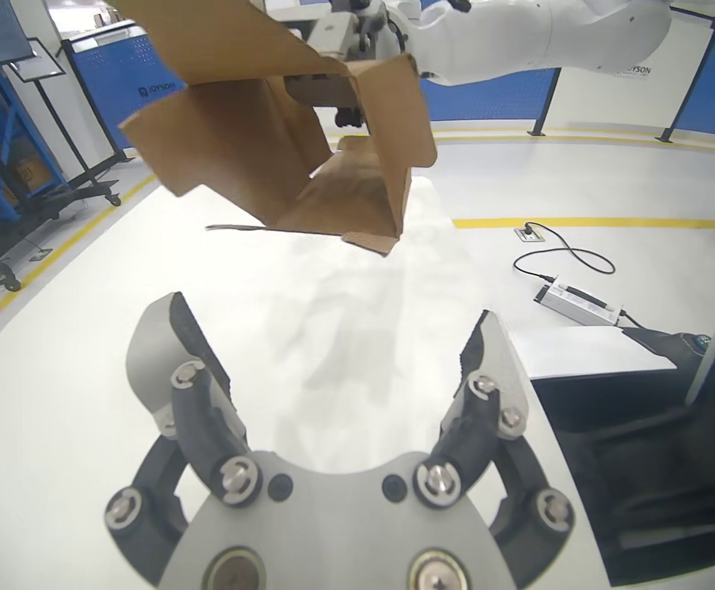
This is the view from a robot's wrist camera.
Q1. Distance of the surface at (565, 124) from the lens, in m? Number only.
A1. 2.624

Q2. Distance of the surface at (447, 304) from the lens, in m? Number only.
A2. 0.309

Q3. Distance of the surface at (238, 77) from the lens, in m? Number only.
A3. 0.110

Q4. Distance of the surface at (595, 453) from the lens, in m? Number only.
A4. 0.459

